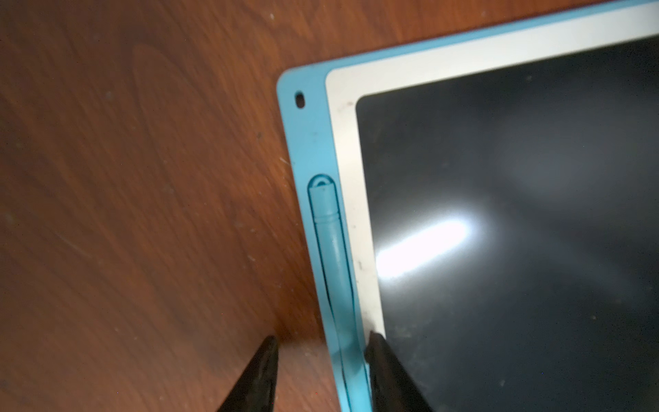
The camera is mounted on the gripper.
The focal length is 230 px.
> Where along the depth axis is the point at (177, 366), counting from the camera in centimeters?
~9.2 cm.
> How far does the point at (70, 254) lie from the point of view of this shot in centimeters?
~8.1 cm.
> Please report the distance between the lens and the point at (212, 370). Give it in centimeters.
~9.3 cm.
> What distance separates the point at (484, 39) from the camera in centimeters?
~6.7 cm.
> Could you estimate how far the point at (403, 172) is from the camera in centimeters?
~7.3 cm.
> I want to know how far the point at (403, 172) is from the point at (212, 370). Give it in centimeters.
~10.1 cm.
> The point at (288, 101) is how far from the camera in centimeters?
~6.9 cm.
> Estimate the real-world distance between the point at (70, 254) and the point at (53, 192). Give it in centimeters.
~2.1 cm.
